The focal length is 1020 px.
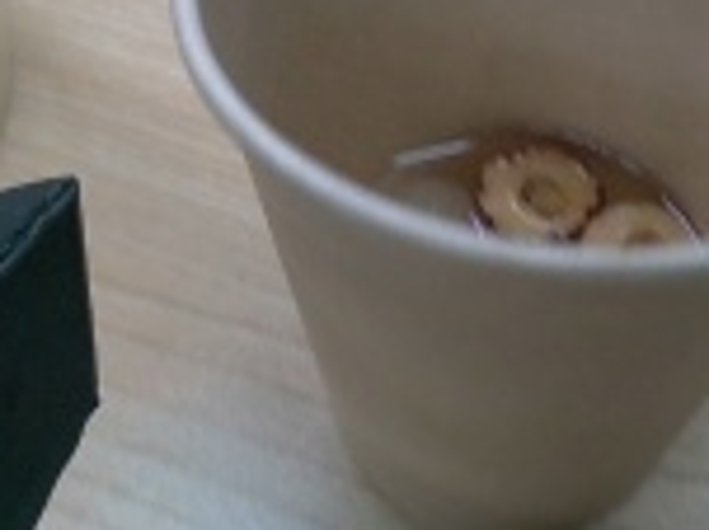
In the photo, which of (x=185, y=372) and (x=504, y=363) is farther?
(x=185, y=372)

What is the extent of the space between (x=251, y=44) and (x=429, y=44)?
0.038m

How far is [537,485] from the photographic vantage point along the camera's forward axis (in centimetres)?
12.4

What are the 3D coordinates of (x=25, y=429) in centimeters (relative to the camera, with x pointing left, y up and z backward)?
(2.6, -1.3, -8.5)

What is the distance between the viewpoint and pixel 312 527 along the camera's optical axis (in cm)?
14.9

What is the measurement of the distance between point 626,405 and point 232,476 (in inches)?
2.77

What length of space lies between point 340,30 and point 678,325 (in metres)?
0.066

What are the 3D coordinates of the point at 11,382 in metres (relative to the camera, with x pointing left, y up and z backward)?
(0.026, -0.009, -0.082)

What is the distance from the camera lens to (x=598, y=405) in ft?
0.330

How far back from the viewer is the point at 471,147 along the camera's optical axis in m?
0.157

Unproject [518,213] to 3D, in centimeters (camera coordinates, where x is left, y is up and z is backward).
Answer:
(-2.4, 0.8, -14.8)

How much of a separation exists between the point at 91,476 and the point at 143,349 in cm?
2.1

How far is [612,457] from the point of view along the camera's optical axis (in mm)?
118

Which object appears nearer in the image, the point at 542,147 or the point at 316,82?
the point at 316,82

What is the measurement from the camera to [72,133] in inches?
7.66

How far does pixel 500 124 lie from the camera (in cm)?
15.7

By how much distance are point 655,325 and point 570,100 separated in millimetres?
74

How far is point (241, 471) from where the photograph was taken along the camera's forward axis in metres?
0.155

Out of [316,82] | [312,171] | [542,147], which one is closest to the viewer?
[312,171]

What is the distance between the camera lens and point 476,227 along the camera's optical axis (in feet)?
0.489

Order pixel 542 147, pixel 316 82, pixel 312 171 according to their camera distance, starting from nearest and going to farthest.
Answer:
pixel 312 171 → pixel 316 82 → pixel 542 147

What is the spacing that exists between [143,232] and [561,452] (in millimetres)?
93
